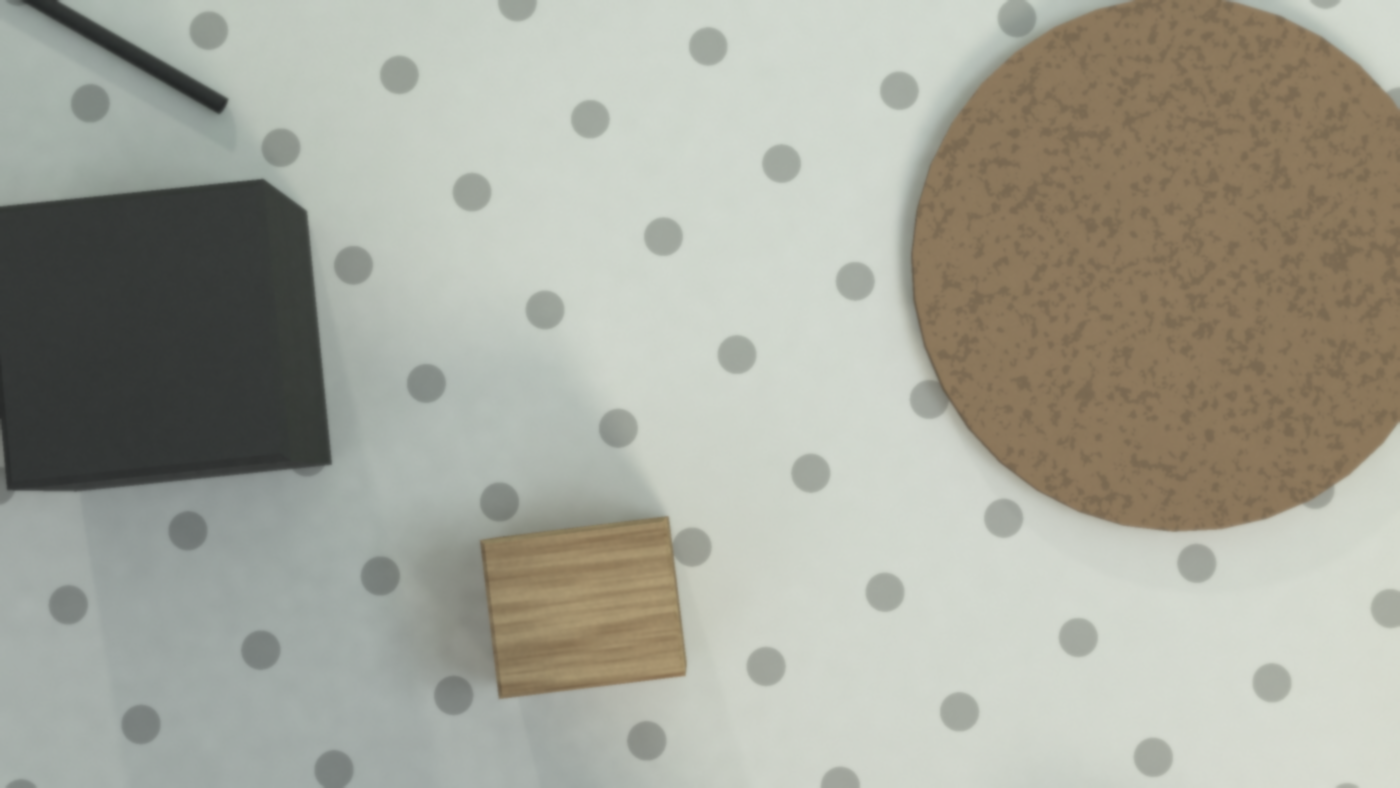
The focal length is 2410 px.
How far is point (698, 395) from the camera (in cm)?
39.2
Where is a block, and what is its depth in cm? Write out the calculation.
Location: (158, 338)
Edge pixels: (141, 191), (170, 481)
Size in pixels = sqrt((170 - 141)**2 + (481 - 191)**2) = 291 px
Real size ~ 4.2 cm
Distance = focal length * real size / size in pixels = 2410 * 4.2 / 291 = 34.8 cm
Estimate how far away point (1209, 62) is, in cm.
39.0
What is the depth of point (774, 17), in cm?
39.5
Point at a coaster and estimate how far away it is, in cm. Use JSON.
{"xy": [1169, 264], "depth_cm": 38.9}
